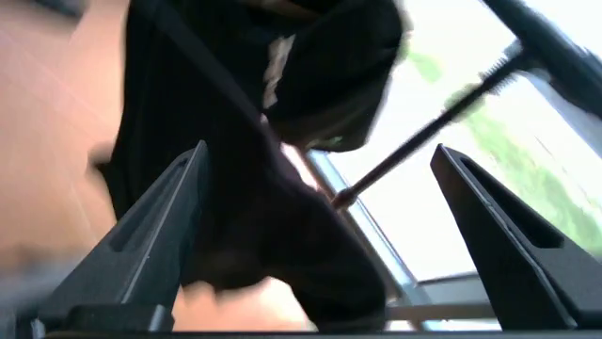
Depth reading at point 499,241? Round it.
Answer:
10 cm
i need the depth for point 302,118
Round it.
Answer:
61 cm
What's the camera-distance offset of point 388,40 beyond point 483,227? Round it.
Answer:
37 cm
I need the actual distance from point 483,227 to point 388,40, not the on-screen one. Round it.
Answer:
44 cm
